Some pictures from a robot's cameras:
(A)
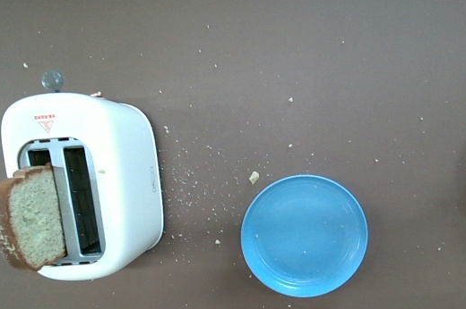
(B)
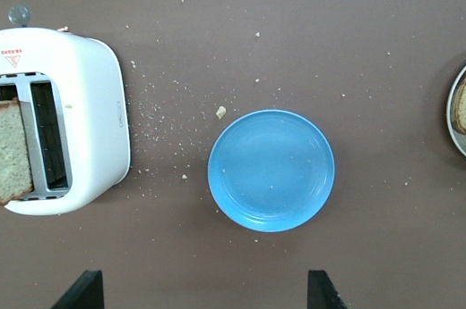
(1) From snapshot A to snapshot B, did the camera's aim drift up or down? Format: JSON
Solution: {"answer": "down"}
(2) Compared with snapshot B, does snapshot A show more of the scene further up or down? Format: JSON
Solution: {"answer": "up"}
